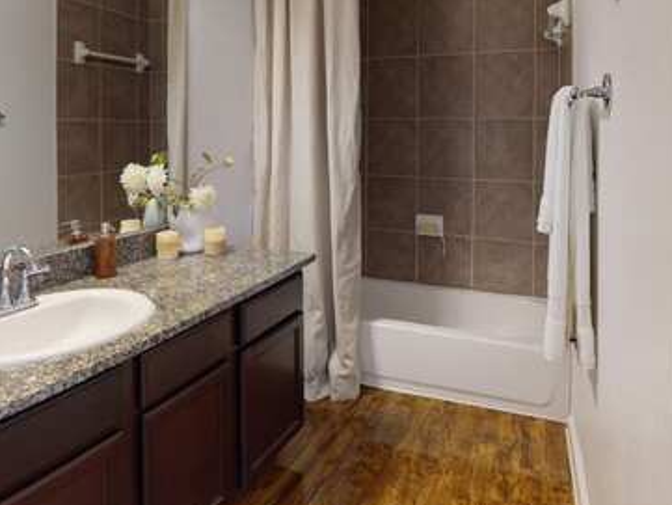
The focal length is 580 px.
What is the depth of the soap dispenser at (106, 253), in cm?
197.0
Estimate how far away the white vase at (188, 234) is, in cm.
234.4
